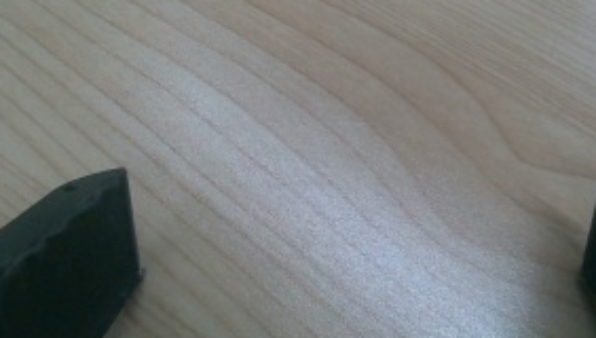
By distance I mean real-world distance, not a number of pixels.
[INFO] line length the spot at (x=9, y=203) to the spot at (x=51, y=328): 5.5 centimeters
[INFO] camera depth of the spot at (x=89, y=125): 11.6 centimeters
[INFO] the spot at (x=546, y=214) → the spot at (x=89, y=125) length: 11.1 centimeters
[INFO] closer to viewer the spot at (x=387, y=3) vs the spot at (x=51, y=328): the spot at (x=51, y=328)
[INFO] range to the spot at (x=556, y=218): 10.1 centimeters
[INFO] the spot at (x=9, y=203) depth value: 10.8 centimeters
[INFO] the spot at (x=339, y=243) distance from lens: 10.1 centimeters
